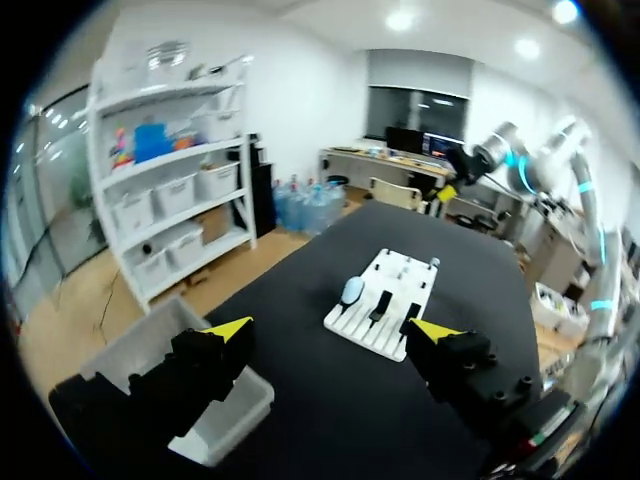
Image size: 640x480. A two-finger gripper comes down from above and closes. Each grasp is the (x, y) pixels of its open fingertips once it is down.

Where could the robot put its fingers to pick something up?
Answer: [[369, 309], [388, 318]]

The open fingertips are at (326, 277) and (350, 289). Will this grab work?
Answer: No

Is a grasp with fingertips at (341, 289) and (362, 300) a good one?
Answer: Yes

